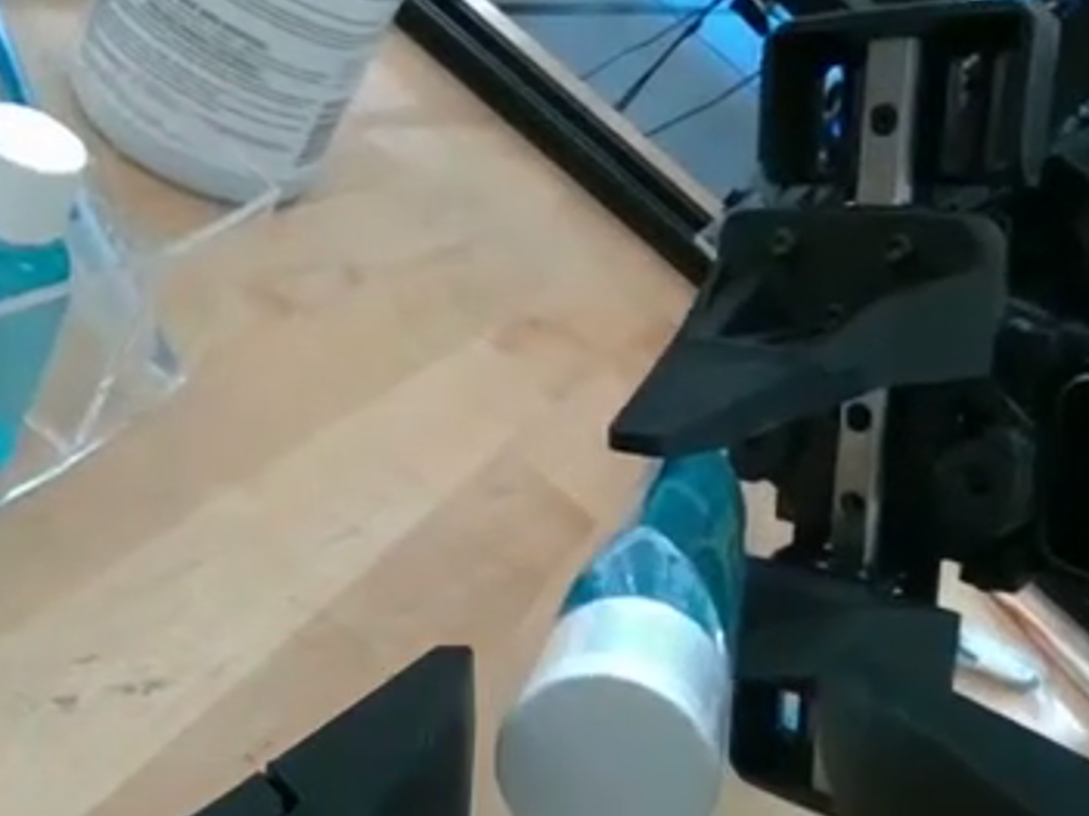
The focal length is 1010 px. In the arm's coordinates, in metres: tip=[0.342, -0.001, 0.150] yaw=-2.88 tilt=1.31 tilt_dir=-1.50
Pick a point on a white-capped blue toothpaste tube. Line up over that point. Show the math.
White-capped blue toothpaste tube: at (615, 727)
Where the gripper would land: (643, 678)
Error right in the image ≈ -0.008 m
Error up in the image ≈ -0.013 m
Image right, in the arm's axes = (cos(yaw), sin(yaw)) = (cos(-2.88), sin(-2.88)) = (-0.966, -0.259)
Image up, in the arm's axes = (-sin(yaw), cos(yaw)) = (0.259, -0.966)
Move = error right × image right + error up × image up = -0.008 × (-0.966, -0.259) + (-0.013) × (0.259, -0.966) = (0.004, 0.015) m
Goal = tip + move = (0.342, -0.001) + (0.004, 0.015) = (0.346, 0.014) m
Distance to move = √(0.004² + 0.015²) = 0.016 m
Lined up to begin with (within 0.02 m)? 0.016 < 0.02, so yes
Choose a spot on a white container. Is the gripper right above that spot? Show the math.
White container: at (237, 26)
Where the gripper would land: (643, 678)
Error right in the image ≈ -0.097 m
Error up in the image ≈ 0.306 m
Image right, in the arm's axes = (cos(yaw), sin(yaw)) = (cos(-2.88), sin(-2.88)) = (-0.966, -0.259)
Image up, in the arm's axes = (-sin(yaw), cos(yaw)) = (0.259, -0.966)
Move = error right × image right + error up × image up = -0.097 × (-0.966, -0.259) + 0.306 × (0.259, -0.966) = (0.173, -0.270) m
Goal = tip + move = (0.342, -0.001) + (0.173, -0.270) = (0.515, -0.271) m
Distance to move = √(0.173² + (-0.270)²) = 0.321 m
Lined up (within 0.02 m)? 0.321 ≥ 0.02, so no
